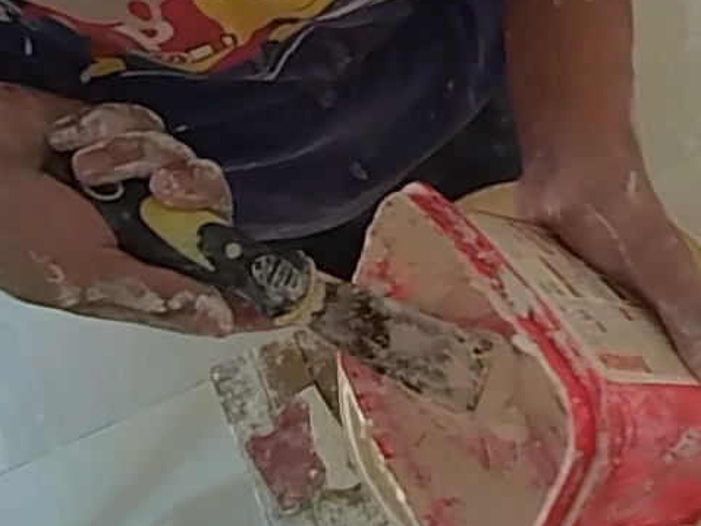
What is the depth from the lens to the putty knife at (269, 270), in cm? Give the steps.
Edges: (52, 174), (483, 383)
Real size across the view ~ 20.0 cm
Apparent size = sqrt((483 - 52)**2 + (383 - 174)**2) = 479 px
Focal length ~ 830 px
Distance = focal length * real size / apparent size = 830 * 20.0 / 479 = 34.7 cm
